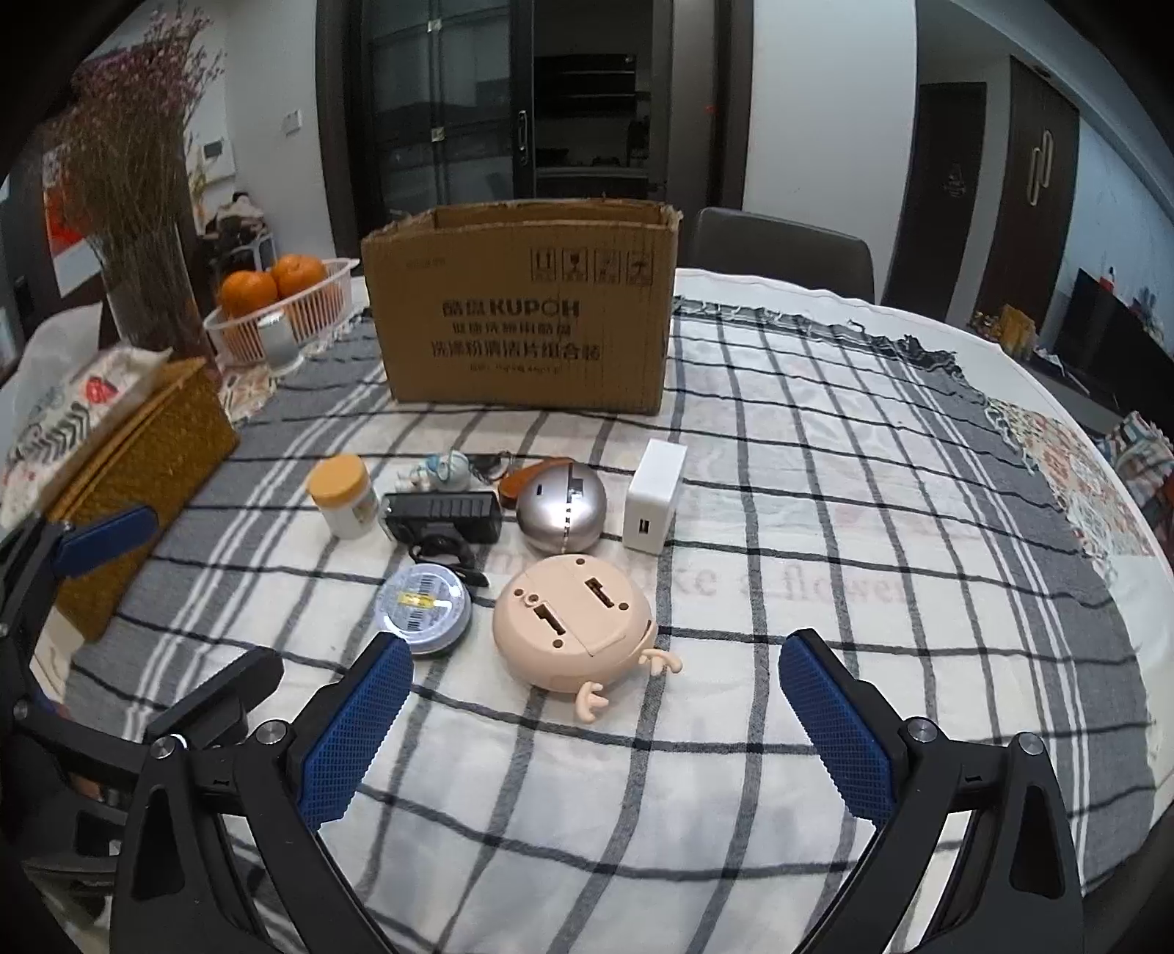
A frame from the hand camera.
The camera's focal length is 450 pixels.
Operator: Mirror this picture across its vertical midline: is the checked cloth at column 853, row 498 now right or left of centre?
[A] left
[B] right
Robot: [A]
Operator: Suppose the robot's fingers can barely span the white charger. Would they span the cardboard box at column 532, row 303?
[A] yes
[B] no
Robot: [B]
